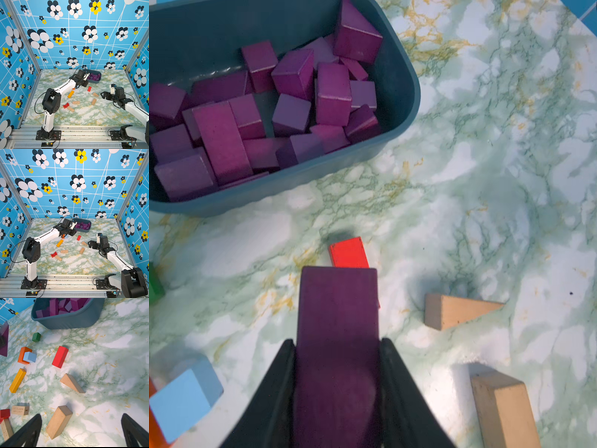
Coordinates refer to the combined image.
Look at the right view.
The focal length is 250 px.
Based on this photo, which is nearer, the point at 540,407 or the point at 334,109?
the point at 334,109

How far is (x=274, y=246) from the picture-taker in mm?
218

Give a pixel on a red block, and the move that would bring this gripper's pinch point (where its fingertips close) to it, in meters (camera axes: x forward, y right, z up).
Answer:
(348, 252), offset (0.125, -0.007, 0.022)

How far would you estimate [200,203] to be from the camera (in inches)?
5.81

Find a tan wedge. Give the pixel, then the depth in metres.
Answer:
[455, 310], 0.224 metres

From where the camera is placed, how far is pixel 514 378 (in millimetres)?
235

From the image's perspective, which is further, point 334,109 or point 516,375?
point 516,375

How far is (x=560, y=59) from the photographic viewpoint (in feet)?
1.256

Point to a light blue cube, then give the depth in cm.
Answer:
[185, 399], 15.3 cm

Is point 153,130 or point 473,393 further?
point 473,393

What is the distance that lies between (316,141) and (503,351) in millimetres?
249

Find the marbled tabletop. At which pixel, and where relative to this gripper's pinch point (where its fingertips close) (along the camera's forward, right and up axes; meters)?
(505, 175), offset (0.213, 0.161, 0.098)

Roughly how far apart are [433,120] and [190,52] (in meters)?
0.258

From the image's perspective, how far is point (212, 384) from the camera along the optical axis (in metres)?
0.172

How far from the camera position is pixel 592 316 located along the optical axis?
0.978ft

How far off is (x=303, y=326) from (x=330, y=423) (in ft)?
0.095

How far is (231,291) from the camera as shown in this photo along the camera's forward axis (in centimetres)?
20.0

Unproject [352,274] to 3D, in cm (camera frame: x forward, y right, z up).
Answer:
(10.1, -0.9, -1.9)

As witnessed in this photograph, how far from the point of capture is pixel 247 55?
8.52 inches

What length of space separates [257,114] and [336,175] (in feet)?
0.299

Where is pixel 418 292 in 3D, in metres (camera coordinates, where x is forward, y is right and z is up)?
(0.250, 0.040, -0.059)
